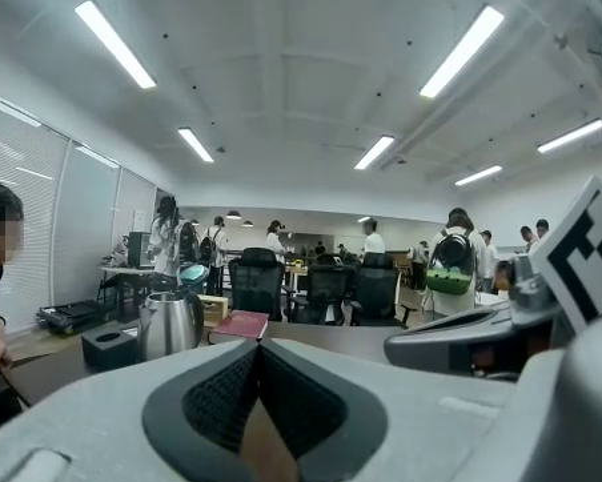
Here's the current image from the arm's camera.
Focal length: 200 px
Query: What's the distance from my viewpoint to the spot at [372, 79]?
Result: 2.62m
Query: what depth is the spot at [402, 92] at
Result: 2.80m
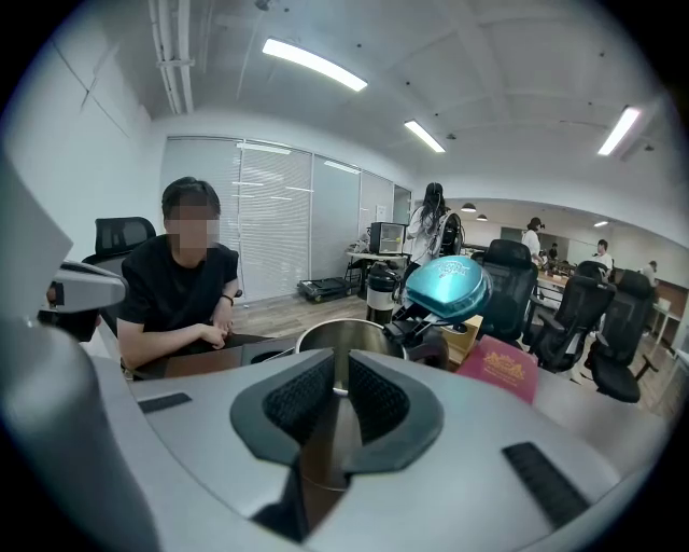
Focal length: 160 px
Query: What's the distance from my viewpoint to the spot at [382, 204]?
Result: 3.53m
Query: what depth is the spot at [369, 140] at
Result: 2.91m
